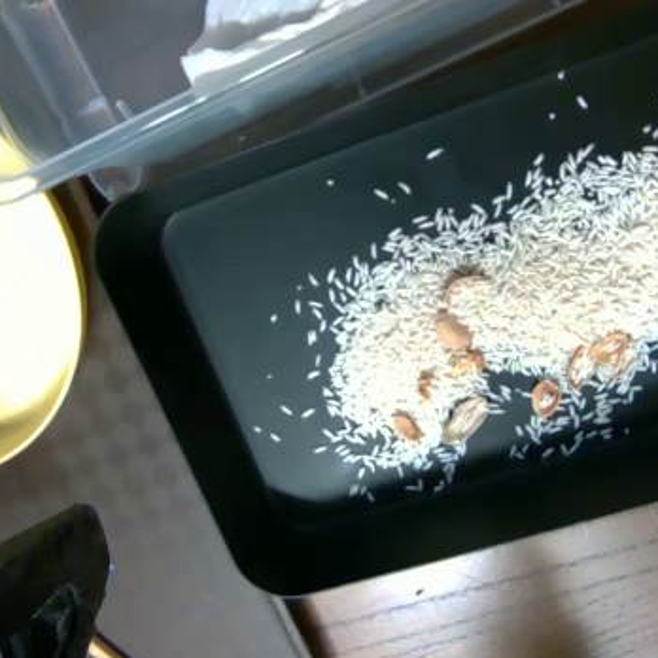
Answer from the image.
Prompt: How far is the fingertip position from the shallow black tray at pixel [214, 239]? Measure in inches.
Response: 8.4 inches

